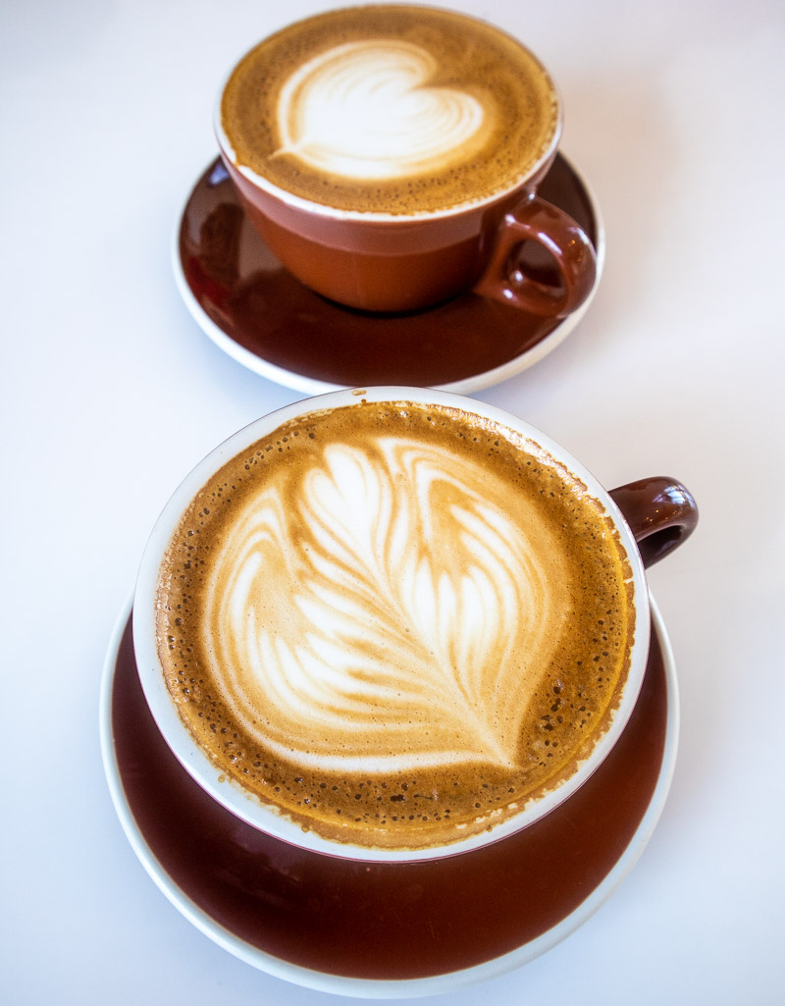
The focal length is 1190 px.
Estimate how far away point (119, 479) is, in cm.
37.4
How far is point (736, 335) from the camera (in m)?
0.403
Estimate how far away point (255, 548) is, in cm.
31.0
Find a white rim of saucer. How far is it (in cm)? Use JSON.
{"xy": [389, 984], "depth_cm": 28.5}
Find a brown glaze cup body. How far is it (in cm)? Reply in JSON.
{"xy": [625, 511], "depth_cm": 31.5}
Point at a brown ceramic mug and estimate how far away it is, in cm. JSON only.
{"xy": [395, 620], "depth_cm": 30.4}
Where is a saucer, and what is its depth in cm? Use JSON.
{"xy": [387, 899], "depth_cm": 29.7}
